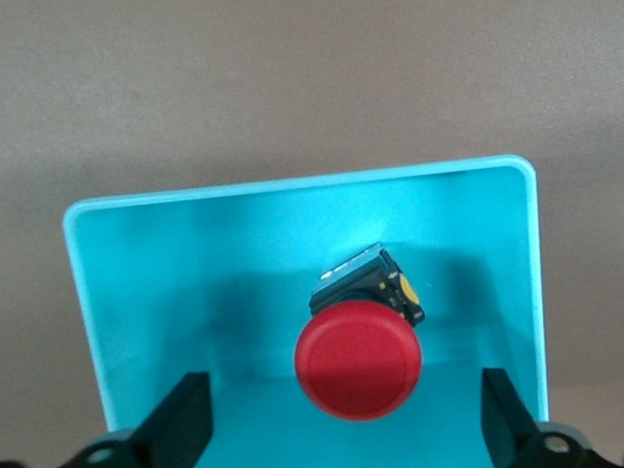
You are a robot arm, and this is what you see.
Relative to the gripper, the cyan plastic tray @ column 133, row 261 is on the left.
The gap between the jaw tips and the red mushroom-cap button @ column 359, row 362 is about 0.029 m.
